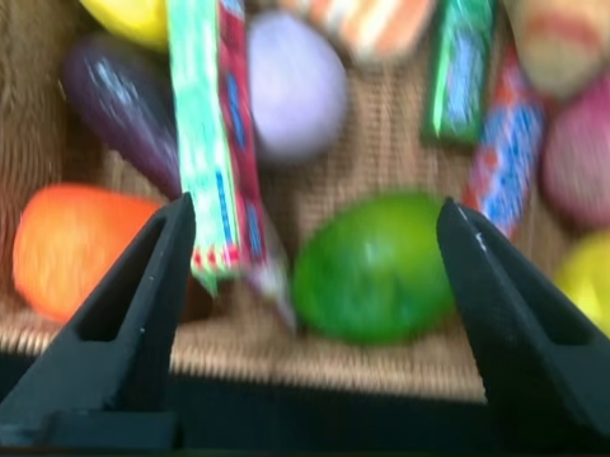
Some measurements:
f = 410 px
How far is the green fruit at (375, 265) from me, looking through this camera in centimetres? Round it. 17
Is the separation between the candy stick at (209, 140) and the camera under 8 cm? Return a boolean. false
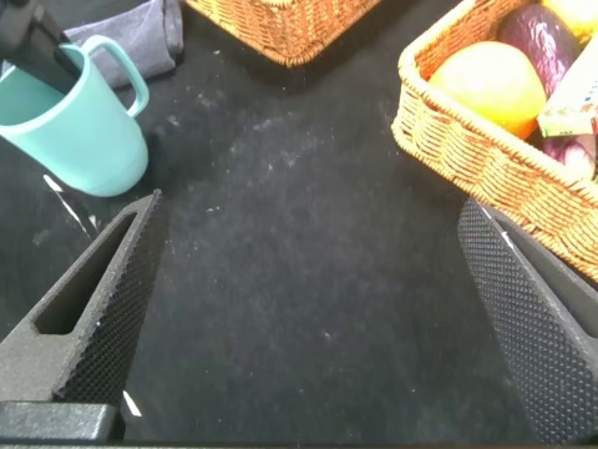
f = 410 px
How far is the cup at (74, 125) from me, looking through this camera in centimetres? Round it. 26
Is the separation between the surface at (314, 38) and the camera under 90 cm? Return a boolean. true
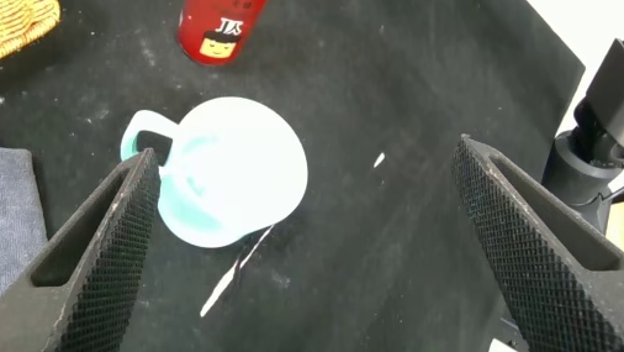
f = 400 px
How far is the teal mug at (229, 172) from me, looking through this camera in centimetres? Round it. 22
Is the separation between the surface at (49, 276) and the camera under 4.8 cm? Return a boolean. false
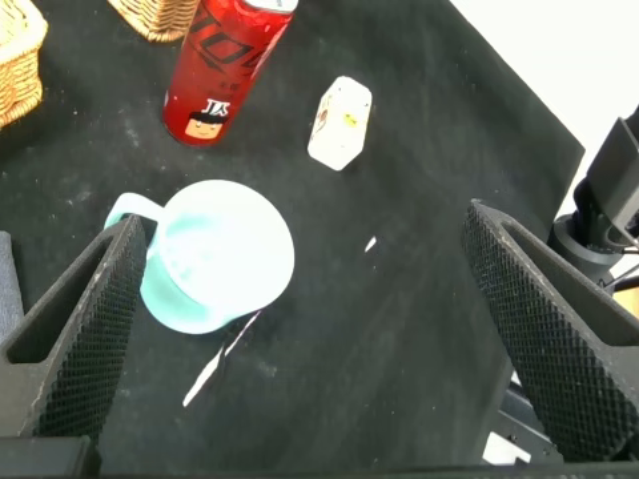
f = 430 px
How far is the mug at (217, 253) from me, looking through this camera in centimetres? Round it. 23
Is the separation between the surface at (260, 19) and the camera under 61 cm? Return a boolean. true
